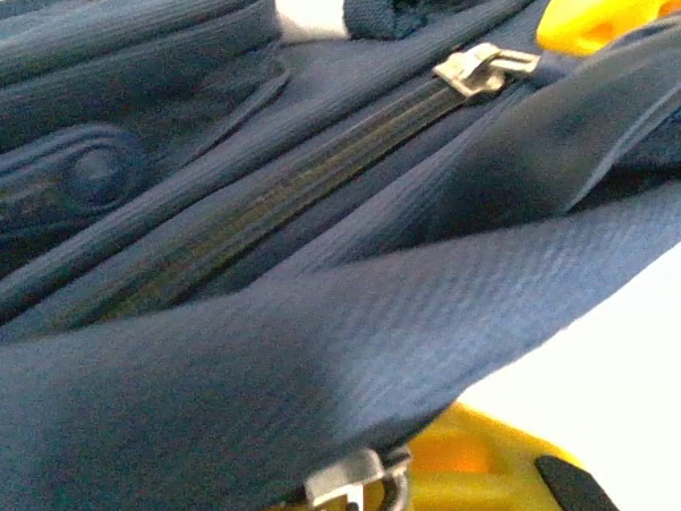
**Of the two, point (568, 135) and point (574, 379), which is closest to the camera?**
point (568, 135)

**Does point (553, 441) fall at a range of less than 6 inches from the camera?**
no

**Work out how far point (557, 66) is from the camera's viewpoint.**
3 inches

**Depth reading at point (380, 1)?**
4 inches

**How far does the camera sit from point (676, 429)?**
10 inches

